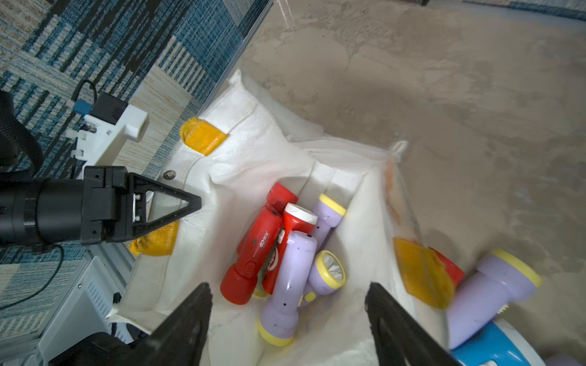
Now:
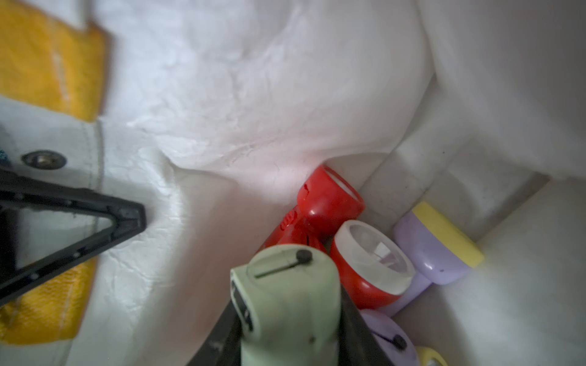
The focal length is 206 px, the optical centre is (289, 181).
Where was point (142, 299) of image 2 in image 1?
[201, 236]
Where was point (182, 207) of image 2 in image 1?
[215, 199]
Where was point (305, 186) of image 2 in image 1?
[270, 191]
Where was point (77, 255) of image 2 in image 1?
[175, 215]
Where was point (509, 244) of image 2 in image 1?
[354, 203]
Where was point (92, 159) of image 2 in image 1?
[184, 175]
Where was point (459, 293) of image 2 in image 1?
[341, 229]
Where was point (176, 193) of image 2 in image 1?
[214, 192]
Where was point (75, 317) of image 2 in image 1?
[171, 245]
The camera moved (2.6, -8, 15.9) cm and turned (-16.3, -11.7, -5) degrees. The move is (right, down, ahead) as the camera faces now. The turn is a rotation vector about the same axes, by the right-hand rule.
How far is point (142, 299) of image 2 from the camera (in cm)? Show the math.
Match in image 1: (201, 236)
Lens distortion: small, but non-square pixels can throw off triangulation
Depth by eye ≈ 11.4 cm
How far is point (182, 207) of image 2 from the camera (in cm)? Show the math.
Match in image 1: (215, 199)
Lens distortion: small
Without the rotation = (215, 199) rotated by (16.3, 11.7, 5) degrees = (260, 136)
Disparity in x = 260 - 182 = 78 px
Pixels from centre = 260 - 289 = -29 px
Depth = (focal length × move right - pixels from centre × move ahead) / disparity = (206 × 2.6 - (-29) × 15.9) / 78 = (535.6 - (-461.1)) / 78 = 996.7 / 78 = 12.8 cm
